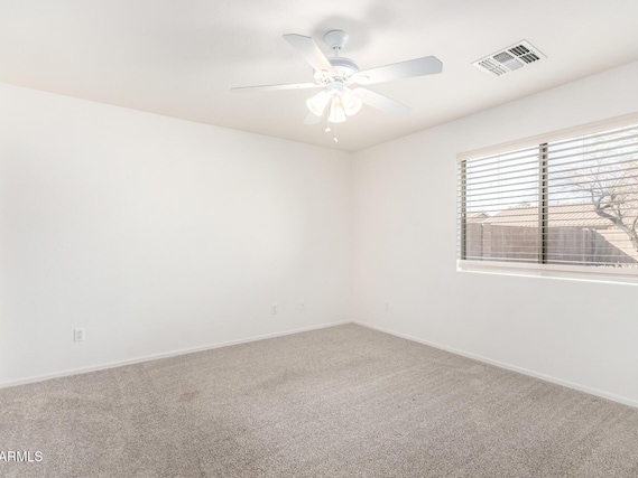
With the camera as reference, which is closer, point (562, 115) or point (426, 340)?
point (562, 115)

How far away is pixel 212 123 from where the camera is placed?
3.96 m

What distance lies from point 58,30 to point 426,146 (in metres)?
3.48

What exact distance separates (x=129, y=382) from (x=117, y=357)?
526 millimetres

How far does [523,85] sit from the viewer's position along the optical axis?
9.64 feet

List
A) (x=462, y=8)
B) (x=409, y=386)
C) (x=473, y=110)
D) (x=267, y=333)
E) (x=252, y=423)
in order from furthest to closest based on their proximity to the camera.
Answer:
(x=267, y=333) > (x=473, y=110) > (x=409, y=386) > (x=252, y=423) > (x=462, y=8)

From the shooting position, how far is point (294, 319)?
15.3 feet

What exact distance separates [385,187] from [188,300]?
2815 millimetres

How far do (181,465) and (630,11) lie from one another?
359 cm

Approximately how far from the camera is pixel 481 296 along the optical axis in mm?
3580

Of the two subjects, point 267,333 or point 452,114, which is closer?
point 452,114

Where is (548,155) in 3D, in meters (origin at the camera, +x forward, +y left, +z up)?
(3.16, -2.07, 0.76)

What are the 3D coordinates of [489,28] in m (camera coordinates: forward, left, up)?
(2.14, -1.04, 1.29)

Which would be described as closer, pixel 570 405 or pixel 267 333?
pixel 570 405

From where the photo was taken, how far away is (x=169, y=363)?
3520 mm

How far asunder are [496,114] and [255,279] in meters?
3.20

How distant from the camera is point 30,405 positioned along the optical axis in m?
2.62

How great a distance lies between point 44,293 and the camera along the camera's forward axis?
10.2ft

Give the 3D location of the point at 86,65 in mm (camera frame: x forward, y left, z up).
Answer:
(2626, 1722, 1289)

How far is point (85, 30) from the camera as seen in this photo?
7.19 feet

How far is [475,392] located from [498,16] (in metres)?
2.66

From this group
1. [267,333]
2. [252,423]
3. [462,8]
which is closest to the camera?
[462,8]

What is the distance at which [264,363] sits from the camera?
11.6 feet
